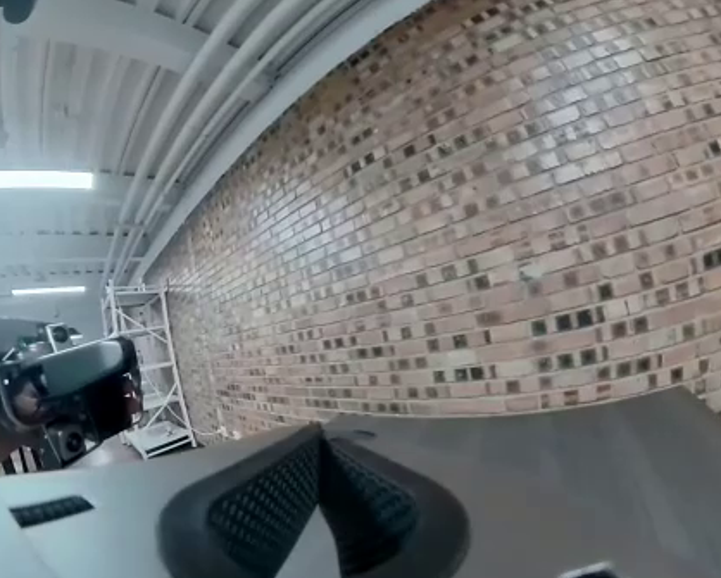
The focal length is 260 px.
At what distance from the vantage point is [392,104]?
98.4cm

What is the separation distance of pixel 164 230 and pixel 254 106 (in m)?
2.00

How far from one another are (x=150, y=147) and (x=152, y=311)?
2417 mm

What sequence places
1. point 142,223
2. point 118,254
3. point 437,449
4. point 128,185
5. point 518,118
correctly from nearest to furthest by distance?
point 437,449 → point 518,118 → point 128,185 → point 142,223 → point 118,254

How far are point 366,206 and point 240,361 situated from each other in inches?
54.33

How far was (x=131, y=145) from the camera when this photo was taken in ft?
5.35

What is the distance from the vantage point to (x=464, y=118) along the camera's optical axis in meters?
0.84

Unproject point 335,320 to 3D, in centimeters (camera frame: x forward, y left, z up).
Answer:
(120.9, 11.6, -14.6)

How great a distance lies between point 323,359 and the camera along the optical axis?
4.123 ft

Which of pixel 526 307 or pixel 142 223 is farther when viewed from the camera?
pixel 142 223

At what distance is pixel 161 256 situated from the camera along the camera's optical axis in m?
2.65

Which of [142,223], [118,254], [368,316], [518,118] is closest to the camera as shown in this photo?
[518,118]

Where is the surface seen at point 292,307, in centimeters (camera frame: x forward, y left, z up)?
(136.2, 36.6, -10.3)

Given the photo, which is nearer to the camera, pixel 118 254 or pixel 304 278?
pixel 304 278

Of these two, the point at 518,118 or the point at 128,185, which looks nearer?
the point at 518,118

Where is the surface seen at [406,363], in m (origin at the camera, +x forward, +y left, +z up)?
(1.027, -0.187, -0.296)

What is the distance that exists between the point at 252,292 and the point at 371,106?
1.25 m

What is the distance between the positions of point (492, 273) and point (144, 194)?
312.9 centimetres

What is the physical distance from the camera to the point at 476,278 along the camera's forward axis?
2.860 feet

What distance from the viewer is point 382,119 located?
1.02 meters

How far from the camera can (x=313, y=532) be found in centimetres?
40.0

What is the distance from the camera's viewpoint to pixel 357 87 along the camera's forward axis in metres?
1.06

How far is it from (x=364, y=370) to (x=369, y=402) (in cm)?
15.6
